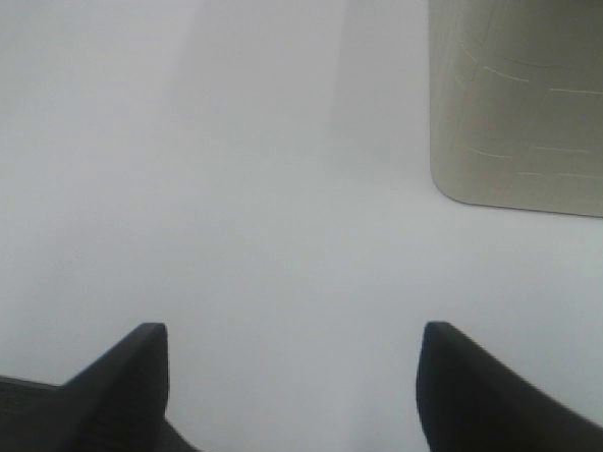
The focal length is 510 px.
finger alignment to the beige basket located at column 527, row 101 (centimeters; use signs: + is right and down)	13.9, -3.4
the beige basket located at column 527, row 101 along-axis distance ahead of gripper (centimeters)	19.9
